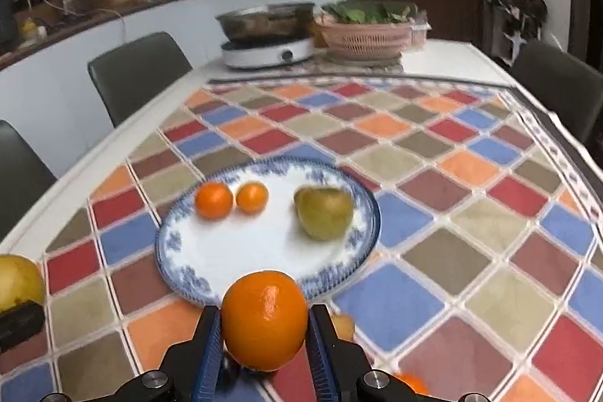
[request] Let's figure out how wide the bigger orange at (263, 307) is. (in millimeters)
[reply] Somewhere near 29mm.
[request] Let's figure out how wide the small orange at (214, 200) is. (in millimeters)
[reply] Somewhere near 39mm.
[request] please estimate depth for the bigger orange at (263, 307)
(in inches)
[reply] 4.2in.
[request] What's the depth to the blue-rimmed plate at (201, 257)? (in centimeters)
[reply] Roughly 31.3cm from the viewpoint.
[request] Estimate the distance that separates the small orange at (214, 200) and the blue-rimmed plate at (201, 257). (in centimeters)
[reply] Best guess: 6.1cm.
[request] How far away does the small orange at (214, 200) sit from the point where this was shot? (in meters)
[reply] Approximately 0.339m.
